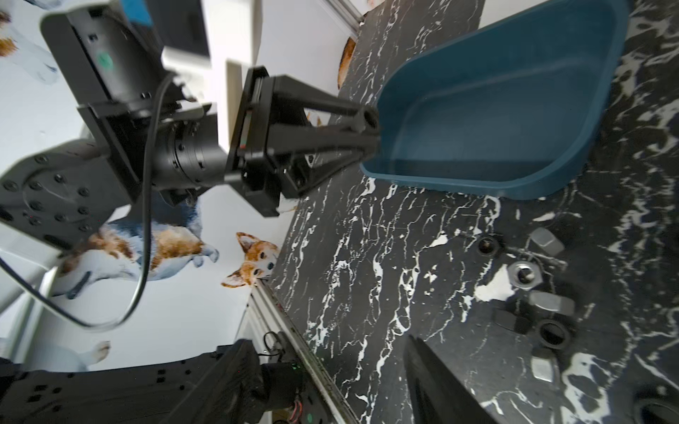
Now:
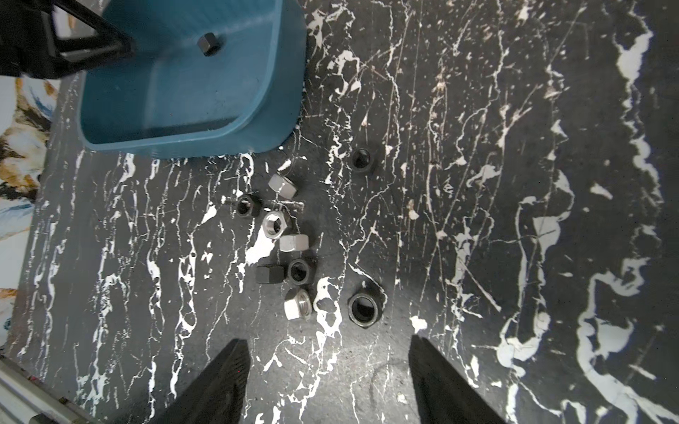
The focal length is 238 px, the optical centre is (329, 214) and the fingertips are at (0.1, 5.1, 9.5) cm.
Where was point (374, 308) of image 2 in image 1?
out of view
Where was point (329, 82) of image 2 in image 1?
[639, 136]
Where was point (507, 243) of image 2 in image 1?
out of view
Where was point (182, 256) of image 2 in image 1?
[405, 268]
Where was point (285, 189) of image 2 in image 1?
[552, 245]
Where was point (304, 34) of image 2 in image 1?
[609, 81]
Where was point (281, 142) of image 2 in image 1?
[548, 194]
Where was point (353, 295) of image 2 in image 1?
[641, 396]
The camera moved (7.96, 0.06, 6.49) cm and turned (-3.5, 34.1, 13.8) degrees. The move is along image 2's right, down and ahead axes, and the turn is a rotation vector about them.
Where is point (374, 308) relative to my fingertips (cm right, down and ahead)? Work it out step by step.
Same point in image 1: out of view, so can't triangulate
Depth by eye ≈ 16.9 cm
Right of the camera ≈ 3.2 cm
Down from the camera ≈ 6.2 cm
From the fingertips = (right, down, depth) - fingertips = (3.2, 6.2, 16.9) - (0.1, 5.1, 9.5) = (3.1, 1.1, 7.4) cm
Would closing now pinch that exact spot? no
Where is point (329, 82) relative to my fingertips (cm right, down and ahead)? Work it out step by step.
Same point in image 1: (639, 136)
Lens distortion: small
Corrected for the turn = (639, 136) rotated by (3.5, -34.1, -13.8) degrees = (395, 115)
Parallax in x = 395 - 329 = 66 px
Pixels from centre = 395 - 329 = 66 px
Depth = (focal length · move right - pixels from centre · move ahead) / parallax = (238 · 7.96 - 66 · 6.49) / 66 = (1894.48 - 428.34) / 66 = 1466.14 / 66 = 22.2 cm
Right of the camera ≈ 0.0 cm
Down from the camera ≈ -11.6 cm
From the fingertips = (right, down, depth) - fingertips = (0.0, -11.6, 22.2) - (0.1, 5.1, 9.5) = (-0.1, -16.7, 12.7) cm
Would closing now pinch that exact spot? no
